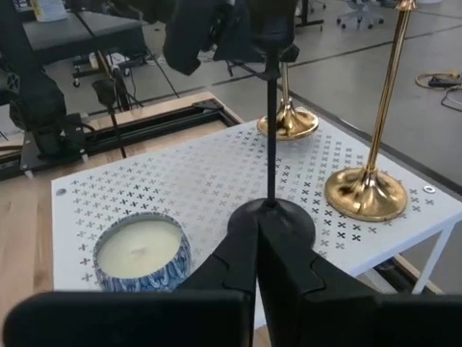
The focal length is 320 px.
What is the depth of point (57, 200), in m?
0.299
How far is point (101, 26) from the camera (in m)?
1.028
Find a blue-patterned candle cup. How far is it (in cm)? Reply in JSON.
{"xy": [141, 250], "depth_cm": 20.0}
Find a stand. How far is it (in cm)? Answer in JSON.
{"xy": [282, 211], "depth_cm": 23.4}
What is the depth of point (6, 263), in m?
0.437
